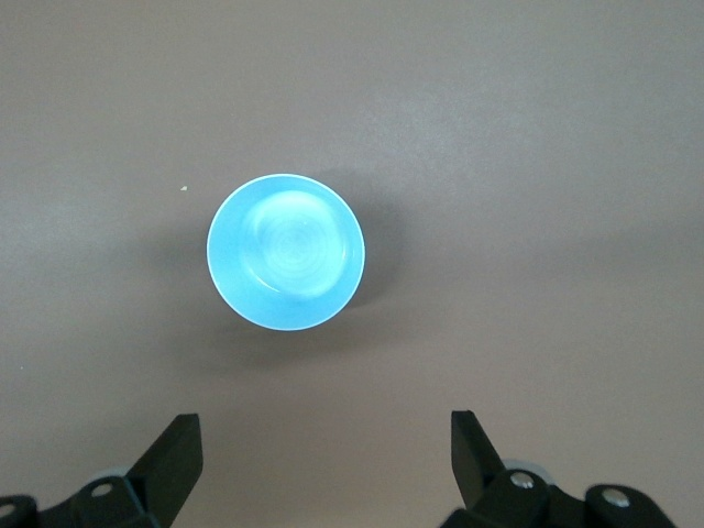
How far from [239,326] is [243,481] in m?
0.16

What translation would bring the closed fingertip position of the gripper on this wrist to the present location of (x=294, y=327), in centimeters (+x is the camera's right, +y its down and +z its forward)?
(-3.8, -1.0, 17.8)

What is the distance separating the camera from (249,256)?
0.37m

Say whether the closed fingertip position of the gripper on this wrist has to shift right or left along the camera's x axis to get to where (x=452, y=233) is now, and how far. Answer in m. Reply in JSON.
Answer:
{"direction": "right", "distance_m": 0.094}

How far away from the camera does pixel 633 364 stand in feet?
1.25

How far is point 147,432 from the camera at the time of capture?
39.9 cm

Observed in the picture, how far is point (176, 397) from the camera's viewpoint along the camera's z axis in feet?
1.29

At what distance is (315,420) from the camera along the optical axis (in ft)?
1.30

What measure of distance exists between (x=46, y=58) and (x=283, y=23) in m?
0.19

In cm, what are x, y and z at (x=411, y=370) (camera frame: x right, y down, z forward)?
(5.2, 9.5, 38.6)

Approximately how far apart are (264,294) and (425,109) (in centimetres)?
20.4

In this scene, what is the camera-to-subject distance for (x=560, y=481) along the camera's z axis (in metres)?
0.40

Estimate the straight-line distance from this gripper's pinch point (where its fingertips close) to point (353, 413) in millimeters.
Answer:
243

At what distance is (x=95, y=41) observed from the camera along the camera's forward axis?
1.112ft

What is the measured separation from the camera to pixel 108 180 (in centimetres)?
35.8

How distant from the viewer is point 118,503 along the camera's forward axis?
3.90 inches

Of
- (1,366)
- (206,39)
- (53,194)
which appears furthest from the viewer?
(1,366)

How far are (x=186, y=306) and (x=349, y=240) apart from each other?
157mm

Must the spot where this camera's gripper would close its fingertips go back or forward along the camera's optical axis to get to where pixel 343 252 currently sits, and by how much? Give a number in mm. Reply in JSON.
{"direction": "forward", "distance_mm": 202}

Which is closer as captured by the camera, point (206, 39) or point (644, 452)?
point (206, 39)

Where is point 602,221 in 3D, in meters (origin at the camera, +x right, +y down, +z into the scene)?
(0.211, -0.038, 0.360)

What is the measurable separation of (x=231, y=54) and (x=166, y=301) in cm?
21.6

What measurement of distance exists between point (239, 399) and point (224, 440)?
0.04m

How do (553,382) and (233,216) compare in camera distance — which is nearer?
(233,216)

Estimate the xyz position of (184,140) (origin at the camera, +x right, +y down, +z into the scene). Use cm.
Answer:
(-14.2, -10.4, 35.2)

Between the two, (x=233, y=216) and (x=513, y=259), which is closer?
(x=233, y=216)

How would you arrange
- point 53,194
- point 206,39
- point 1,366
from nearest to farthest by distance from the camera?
1. point 206,39
2. point 53,194
3. point 1,366
